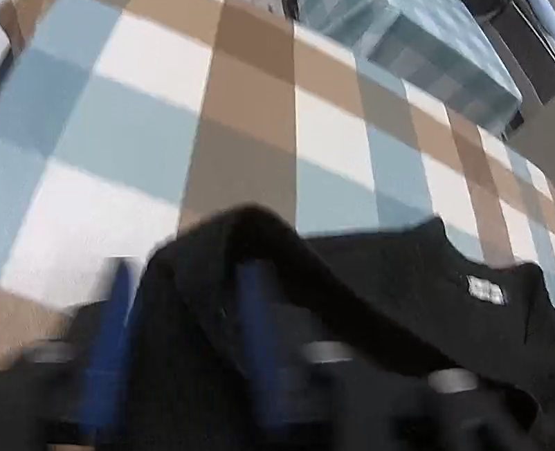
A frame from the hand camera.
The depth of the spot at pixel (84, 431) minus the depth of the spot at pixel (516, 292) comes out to -29.8 centimeters.
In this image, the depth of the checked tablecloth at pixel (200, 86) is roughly 26.7 centimeters.
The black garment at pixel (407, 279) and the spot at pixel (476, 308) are 9.0 centimeters apart.
